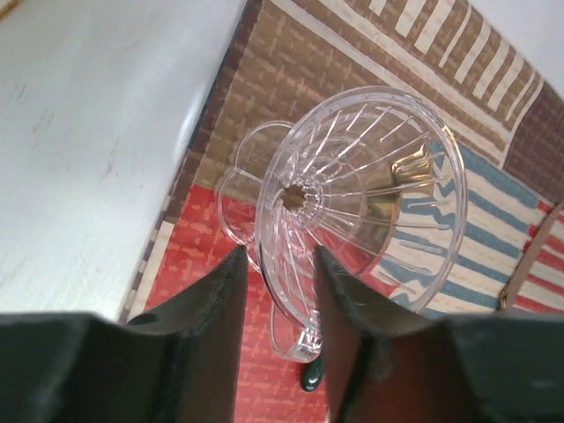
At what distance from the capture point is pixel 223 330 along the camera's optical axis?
0.301ft

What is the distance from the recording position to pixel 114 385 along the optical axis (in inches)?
1.62

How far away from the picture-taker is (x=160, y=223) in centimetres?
18.4

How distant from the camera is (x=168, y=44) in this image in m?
0.172

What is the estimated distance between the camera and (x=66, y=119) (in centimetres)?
15.9

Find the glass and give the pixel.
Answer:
(361, 194)

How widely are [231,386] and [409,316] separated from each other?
0.199ft

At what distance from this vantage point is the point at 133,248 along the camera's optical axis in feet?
0.593

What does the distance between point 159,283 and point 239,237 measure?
0.051 metres

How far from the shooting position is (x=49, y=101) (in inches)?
6.13

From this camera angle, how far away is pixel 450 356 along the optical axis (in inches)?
1.40

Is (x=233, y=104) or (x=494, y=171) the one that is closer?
(x=233, y=104)

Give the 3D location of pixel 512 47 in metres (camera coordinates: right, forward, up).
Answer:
(0.180, 0.268, 0.130)

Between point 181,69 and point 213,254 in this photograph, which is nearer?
point 181,69

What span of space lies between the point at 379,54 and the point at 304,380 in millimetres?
225

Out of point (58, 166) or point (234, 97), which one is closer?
point (58, 166)

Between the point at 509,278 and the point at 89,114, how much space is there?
36.3 centimetres

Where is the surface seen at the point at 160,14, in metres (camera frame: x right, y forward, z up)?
(-0.061, 0.168, 0.098)
